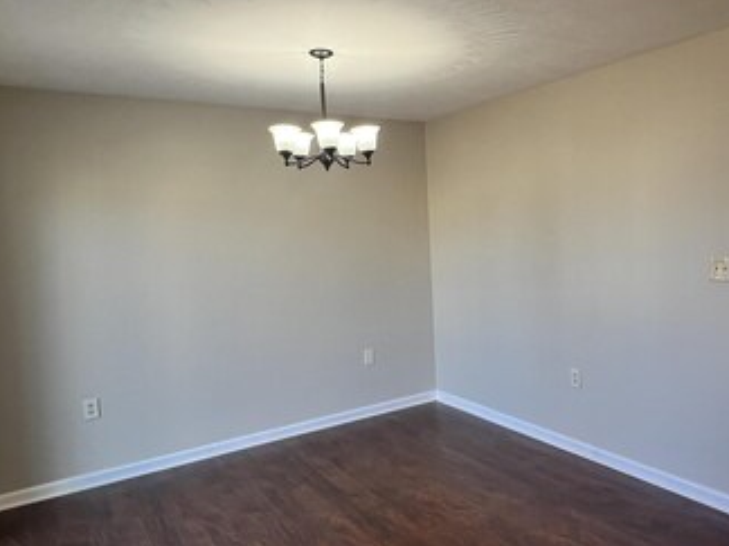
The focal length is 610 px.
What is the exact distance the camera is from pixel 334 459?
4.20 m

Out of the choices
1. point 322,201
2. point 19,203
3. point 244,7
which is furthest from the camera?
point 322,201

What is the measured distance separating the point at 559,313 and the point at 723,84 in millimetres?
1748

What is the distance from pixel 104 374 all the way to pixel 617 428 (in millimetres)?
3191

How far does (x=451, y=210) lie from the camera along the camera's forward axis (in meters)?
4.93

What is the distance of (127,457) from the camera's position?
425cm

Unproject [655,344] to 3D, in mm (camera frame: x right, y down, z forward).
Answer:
(1658, 408, 3258)

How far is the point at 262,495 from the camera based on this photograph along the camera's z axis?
148 inches

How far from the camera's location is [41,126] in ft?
13.0

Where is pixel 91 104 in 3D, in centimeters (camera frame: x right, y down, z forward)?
(-161, -103, 406)

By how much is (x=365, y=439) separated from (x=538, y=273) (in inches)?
68.6

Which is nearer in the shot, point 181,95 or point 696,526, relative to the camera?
point 696,526

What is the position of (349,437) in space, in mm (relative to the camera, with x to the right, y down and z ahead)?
(-66, 1202, 4609)

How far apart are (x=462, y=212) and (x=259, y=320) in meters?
1.73

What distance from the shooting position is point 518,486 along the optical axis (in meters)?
3.50

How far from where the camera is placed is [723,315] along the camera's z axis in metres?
2.86

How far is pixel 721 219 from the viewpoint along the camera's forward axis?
2818 millimetres

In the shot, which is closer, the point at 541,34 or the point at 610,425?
the point at 541,34

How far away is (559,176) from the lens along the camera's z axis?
3818 mm

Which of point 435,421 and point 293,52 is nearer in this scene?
point 293,52

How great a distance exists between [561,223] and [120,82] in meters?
2.75

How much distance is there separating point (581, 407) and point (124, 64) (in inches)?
130

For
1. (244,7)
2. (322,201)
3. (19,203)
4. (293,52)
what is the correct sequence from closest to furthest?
(244,7) → (293,52) → (19,203) → (322,201)
